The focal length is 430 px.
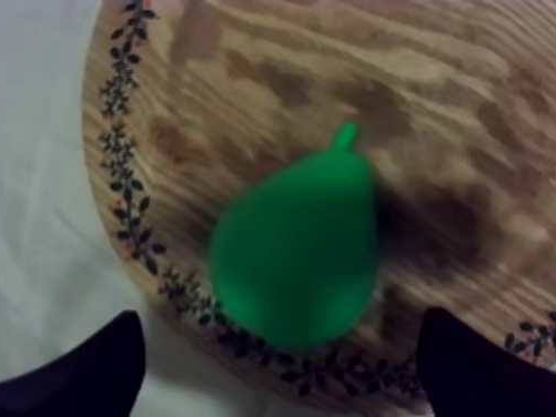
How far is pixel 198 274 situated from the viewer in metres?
0.235

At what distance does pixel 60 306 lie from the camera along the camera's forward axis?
273 mm

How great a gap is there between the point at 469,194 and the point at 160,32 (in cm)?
18.8

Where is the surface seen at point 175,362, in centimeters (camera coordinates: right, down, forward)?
(-6.4, 9.6, 25.1)

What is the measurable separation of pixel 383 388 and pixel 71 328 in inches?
8.36

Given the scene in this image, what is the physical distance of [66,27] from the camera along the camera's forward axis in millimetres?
237

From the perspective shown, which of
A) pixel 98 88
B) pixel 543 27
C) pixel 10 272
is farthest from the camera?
pixel 10 272

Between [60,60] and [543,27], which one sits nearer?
[543,27]

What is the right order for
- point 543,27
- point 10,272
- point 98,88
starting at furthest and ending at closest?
point 10,272, point 98,88, point 543,27

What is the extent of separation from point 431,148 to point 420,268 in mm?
62

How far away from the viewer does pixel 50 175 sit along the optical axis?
264 millimetres

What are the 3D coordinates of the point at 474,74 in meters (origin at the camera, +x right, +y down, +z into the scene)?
(0.099, -0.068, 0.194)

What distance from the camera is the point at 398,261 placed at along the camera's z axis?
215 millimetres

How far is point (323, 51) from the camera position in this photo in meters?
0.206

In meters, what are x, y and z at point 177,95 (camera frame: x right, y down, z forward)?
(-0.055, -0.062, 0.225)

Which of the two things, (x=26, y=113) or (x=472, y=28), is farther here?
(x=26, y=113)

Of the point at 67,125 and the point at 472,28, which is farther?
the point at 67,125

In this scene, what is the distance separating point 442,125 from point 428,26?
0.052m

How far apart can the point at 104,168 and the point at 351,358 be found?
177 mm

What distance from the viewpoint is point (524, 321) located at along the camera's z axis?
20.2 centimetres

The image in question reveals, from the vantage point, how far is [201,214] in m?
0.231

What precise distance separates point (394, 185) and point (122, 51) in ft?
0.551

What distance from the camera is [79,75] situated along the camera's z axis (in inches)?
9.46
